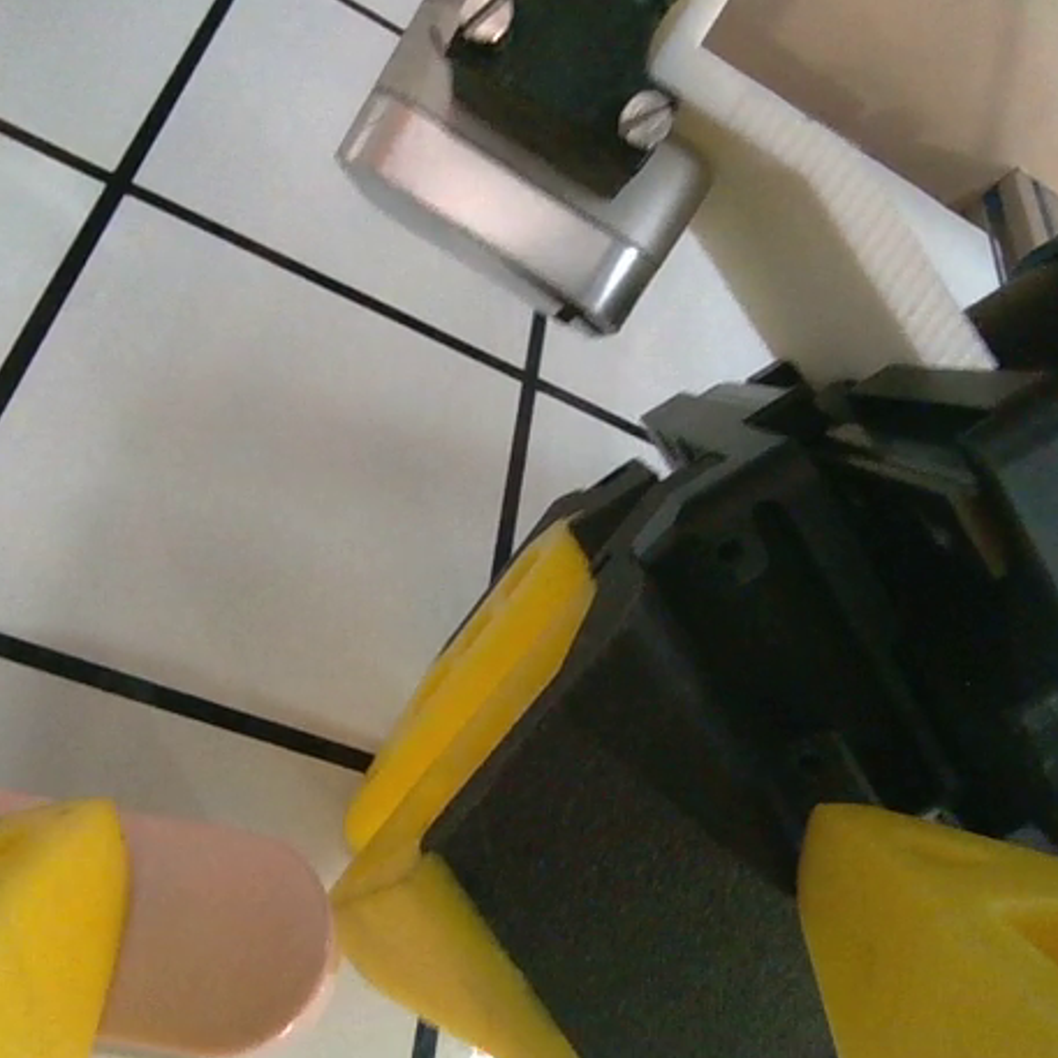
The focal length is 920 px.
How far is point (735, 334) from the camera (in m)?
0.27
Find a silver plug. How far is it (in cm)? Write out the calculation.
Pixel: (524, 163)
Edges: (419, 7), (705, 190)
Span in pixels = √((705 - 419)² + (190 - 7)²) = 340 px
True span ≈ 3.8 cm
Depth = focal length · true span / span in pixels = 920 · 3.8 / 340 = 10.3 cm
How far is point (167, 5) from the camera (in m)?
0.22
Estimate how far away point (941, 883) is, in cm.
7.3
